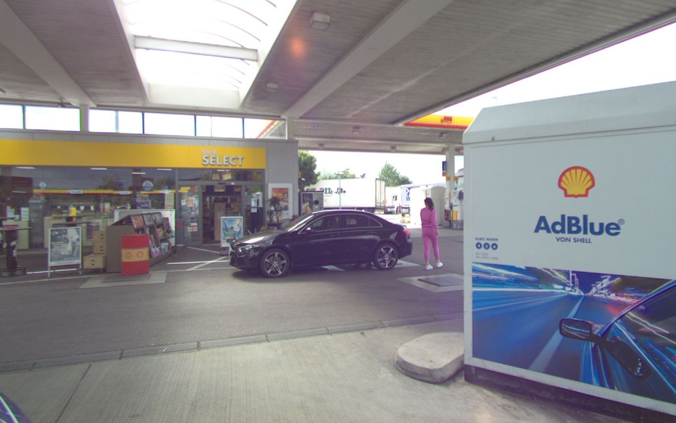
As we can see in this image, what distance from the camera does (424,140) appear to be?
24300mm

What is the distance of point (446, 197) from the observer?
25.9 meters

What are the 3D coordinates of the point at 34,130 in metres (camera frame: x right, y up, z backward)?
(-9.94, 2.58, -14.49)

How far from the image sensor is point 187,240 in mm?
16322

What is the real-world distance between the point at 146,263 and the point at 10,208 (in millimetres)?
11780

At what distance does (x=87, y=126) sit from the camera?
595 inches

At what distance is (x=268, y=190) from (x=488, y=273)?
9.80m

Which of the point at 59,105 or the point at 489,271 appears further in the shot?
the point at 59,105

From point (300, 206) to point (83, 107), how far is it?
8.28 meters

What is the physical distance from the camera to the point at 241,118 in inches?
672

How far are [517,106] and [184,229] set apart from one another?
14970 millimetres

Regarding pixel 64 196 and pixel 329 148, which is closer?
pixel 64 196

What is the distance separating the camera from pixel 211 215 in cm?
2259

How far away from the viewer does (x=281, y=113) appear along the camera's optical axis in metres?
17.0

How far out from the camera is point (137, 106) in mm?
15674

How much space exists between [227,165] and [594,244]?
1485cm

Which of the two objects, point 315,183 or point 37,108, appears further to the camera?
point 315,183

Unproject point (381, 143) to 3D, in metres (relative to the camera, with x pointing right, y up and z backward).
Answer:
(2.50, 3.78, -24.64)

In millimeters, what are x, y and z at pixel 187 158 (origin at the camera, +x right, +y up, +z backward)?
(-5510, 1880, -16016)

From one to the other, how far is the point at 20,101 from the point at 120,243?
8510mm

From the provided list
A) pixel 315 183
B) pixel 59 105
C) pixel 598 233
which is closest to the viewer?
pixel 598 233

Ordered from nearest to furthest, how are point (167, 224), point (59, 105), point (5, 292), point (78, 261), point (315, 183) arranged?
point (5, 292) < point (78, 261) < point (167, 224) < point (59, 105) < point (315, 183)

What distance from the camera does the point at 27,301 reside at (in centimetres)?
759
